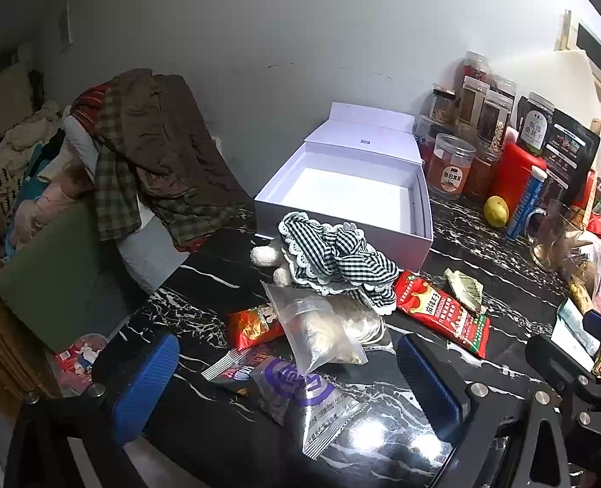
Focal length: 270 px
[request] Tell me the distance from the camera to the point at (94, 88). In cm, please. Roughly is fine.
[reply] 51
[request] Tell me the distance from the camera to the point at (492, 253). In cm, please. Roughly is fine.
[reply] 35
[request] Tell me the distance from the camera to the point at (80, 143). In cm, please. Roughly is fine.
[reply] 48
[request] Tell me the distance from the camera to the point at (163, 195). In cm, please. Roughly is fine.
[reply] 71
[request] Tell me the distance from the camera to the point at (322, 263). In cm, please. Roughly is fine.
[reply] 21
[request] Tell me the distance from the camera to the point at (452, 282). In cm, please. Roughly is fine.
[reply] 27
[request] How far does the point at (163, 195) sit from the point at (94, 88) (cm)? Roughly is fine.
[reply] 44
[request] Estimate the real-world distance between the point at (80, 143) and the point at (377, 100). In cm, please. Roughly is fine.
[reply] 80
